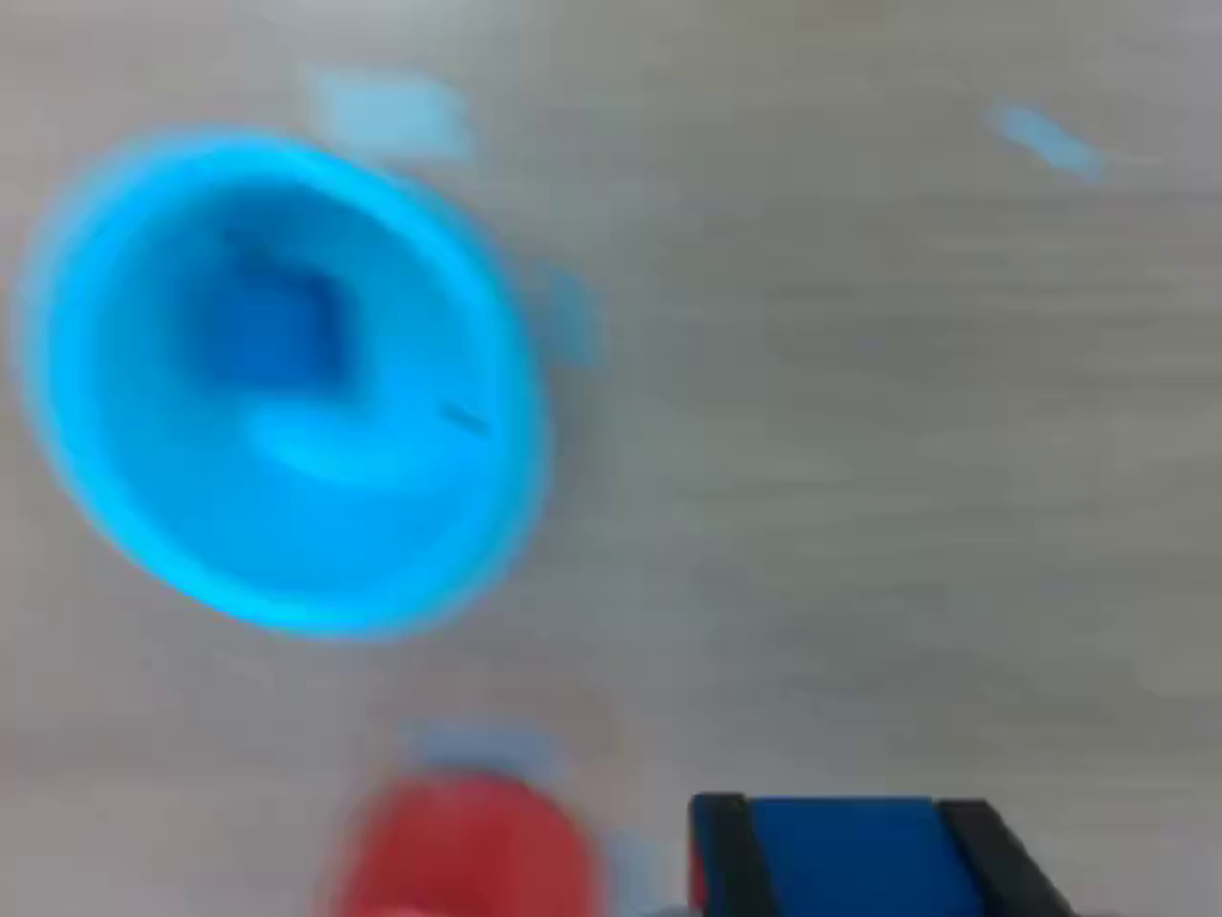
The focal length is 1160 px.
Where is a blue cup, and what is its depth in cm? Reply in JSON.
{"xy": [281, 386], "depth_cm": 31.1}
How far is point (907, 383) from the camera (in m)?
0.306
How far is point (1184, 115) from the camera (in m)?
0.282
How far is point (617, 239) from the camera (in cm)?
29.7
